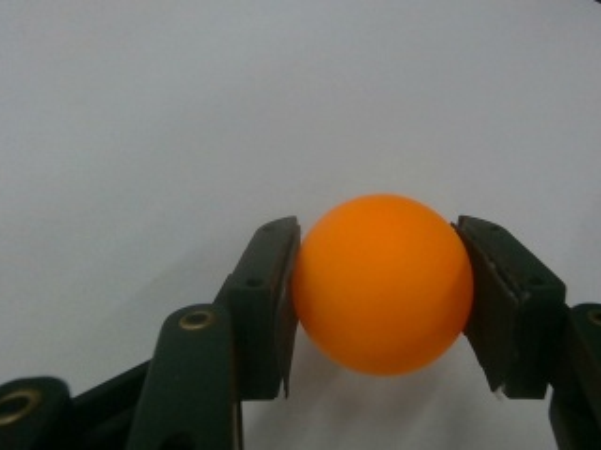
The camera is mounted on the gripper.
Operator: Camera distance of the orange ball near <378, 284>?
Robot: 3 in
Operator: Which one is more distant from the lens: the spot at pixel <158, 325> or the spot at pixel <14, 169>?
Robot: the spot at pixel <14, 169>
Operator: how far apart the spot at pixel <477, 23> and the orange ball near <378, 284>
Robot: 8 in
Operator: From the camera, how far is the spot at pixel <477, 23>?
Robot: 9 in
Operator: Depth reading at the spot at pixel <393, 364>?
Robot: 3 in
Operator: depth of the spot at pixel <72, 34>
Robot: 7 in
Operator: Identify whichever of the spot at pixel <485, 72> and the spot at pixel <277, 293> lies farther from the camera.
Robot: the spot at pixel <485, 72>
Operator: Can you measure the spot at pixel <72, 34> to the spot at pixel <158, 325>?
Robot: 6 in
